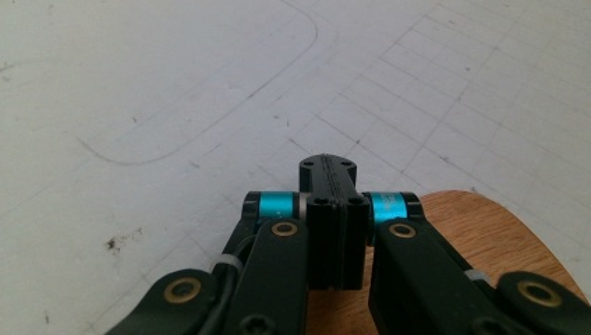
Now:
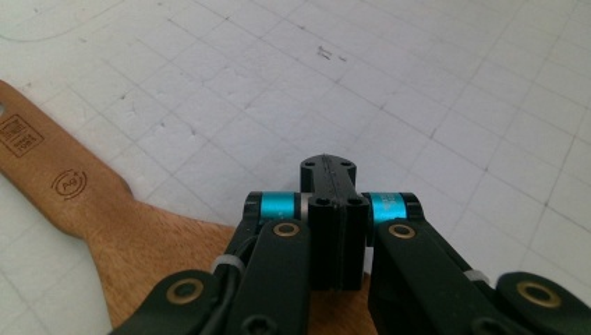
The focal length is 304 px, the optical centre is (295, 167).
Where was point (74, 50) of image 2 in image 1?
[186, 179]
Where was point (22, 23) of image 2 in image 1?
[122, 136]
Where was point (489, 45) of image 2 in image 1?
out of view
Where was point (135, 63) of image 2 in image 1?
hidden
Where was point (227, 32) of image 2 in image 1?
[363, 161]
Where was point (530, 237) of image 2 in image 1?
out of view
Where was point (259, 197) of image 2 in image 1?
on the gripper
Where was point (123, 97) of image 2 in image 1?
hidden
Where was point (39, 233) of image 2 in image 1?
out of view
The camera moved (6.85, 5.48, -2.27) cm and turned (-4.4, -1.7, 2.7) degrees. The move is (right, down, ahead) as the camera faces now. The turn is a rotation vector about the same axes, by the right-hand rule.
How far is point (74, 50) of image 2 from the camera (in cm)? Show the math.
Same point in image 1: (186, 179)
Lens distortion: small
Without the rotation = (186, 179) rotated by (4.4, 1.7, -2.7) degrees = (196, 161)
Disparity in x = 196 - 74 = 122 px
Pixels from centre = 196 - 295 = -99 px
Depth = (focal length * move right - pixels from centre * move ahead) / disparity = (304 * 6.85 - (-99) * (-2.27)) / 122 = (2082.4 - 224.73) / 122 = 1857.67 / 122 = 15.2 cm
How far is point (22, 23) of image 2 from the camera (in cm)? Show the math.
Same point in image 1: (122, 136)
Lens distortion: small
Without the rotation = (122, 136) rotated by (4.4, 1.7, -2.7) degrees = (130, 121)
Disparity in x = 130 - 22 = 108 px
Pixels from centre = 130 - 295 = -165 px
Depth = (focal length * move right - pixels from centre * move ahead) / disparity = (304 * 6.85 - (-165) * (-2.27)) / 108 = (2082.4 - 374.55) / 108 = 1707.85 / 108 = 15.8 cm
